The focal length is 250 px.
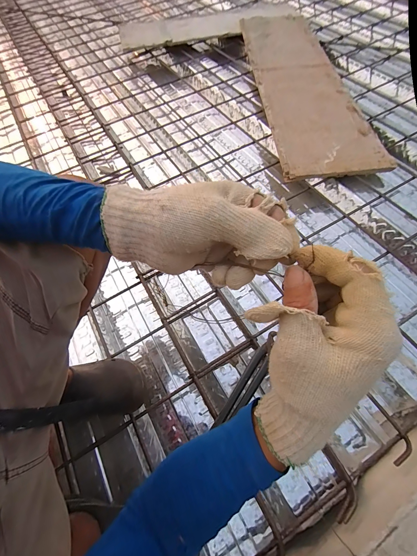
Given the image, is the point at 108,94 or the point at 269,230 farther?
the point at 108,94

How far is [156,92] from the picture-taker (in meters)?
1.17

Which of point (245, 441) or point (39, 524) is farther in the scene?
point (39, 524)

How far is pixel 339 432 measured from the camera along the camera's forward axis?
547 mm

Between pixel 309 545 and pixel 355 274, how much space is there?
556mm

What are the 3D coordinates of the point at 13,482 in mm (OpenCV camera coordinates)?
(-233, 244, 298)

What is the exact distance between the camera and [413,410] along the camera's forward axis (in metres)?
0.53

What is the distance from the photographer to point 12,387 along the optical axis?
316mm

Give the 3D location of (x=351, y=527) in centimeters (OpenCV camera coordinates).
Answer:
(23.6, 41.1, 41.0)

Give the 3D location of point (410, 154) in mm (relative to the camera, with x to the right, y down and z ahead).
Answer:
(729, -446, 897)

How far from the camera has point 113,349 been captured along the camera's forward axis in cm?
64.0

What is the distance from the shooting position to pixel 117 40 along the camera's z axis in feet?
4.80

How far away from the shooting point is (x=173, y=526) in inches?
9.35

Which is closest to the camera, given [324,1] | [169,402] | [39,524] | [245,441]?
[245,441]

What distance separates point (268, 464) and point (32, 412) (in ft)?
1.01

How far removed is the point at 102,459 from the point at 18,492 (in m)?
0.24

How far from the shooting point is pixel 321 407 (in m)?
0.17

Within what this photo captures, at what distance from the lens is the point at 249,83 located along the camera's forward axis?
1181mm

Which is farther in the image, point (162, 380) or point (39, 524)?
point (162, 380)

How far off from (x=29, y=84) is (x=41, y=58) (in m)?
0.21

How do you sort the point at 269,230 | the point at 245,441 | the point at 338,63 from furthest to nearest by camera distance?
the point at 338,63 → the point at 245,441 → the point at 269,230

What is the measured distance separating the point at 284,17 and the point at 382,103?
2.438 ft

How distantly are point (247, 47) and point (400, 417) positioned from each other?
1.60 metres
